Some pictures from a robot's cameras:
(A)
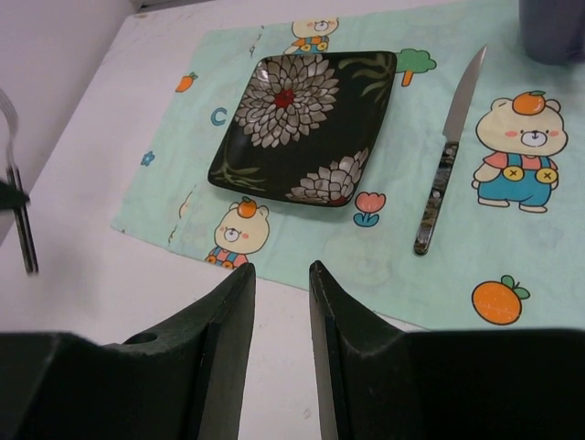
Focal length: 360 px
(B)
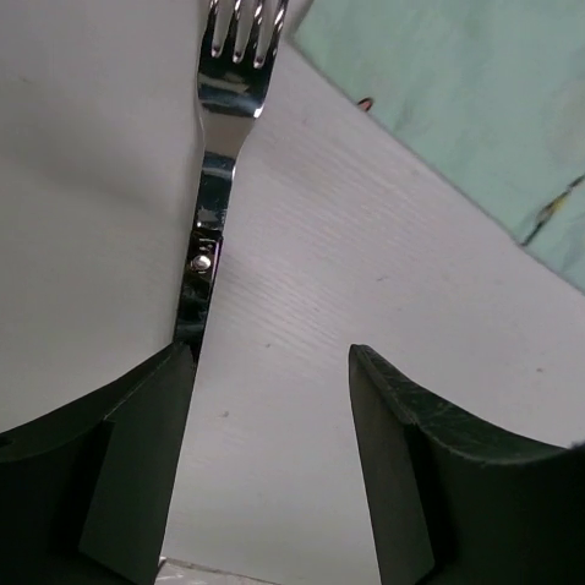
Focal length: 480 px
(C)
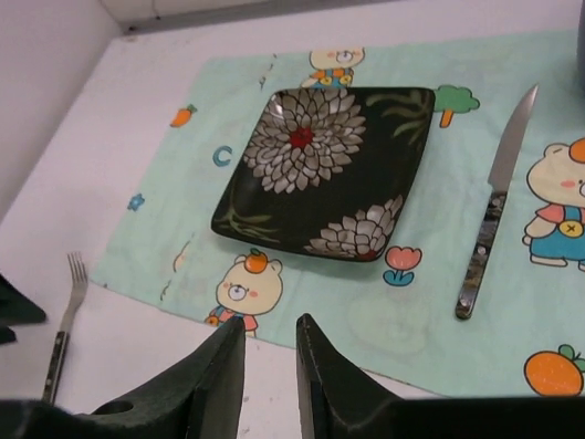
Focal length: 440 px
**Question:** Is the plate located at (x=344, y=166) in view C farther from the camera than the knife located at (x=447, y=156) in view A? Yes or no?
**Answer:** yes

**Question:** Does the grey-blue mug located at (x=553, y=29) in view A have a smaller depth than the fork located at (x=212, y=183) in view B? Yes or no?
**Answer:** no

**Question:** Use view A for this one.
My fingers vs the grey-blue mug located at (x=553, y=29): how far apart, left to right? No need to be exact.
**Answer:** 224 mm to the right

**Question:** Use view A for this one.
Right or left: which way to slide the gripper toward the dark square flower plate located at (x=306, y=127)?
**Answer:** right

